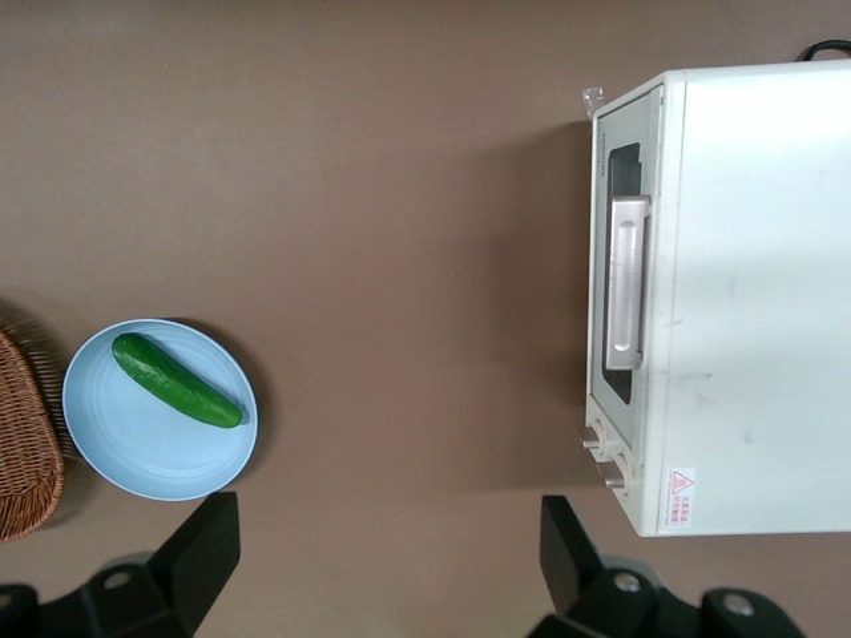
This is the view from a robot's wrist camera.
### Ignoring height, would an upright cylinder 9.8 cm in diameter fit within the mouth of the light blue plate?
Yes.

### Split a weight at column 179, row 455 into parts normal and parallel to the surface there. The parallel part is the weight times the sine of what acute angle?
3 deg.

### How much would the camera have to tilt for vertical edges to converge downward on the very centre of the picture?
13 deg.

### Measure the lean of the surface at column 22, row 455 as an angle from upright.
83 deg.

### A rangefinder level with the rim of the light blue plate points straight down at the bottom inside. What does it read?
1.8 cm.

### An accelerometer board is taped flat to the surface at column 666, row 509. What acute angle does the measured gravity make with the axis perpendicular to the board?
2 deg.

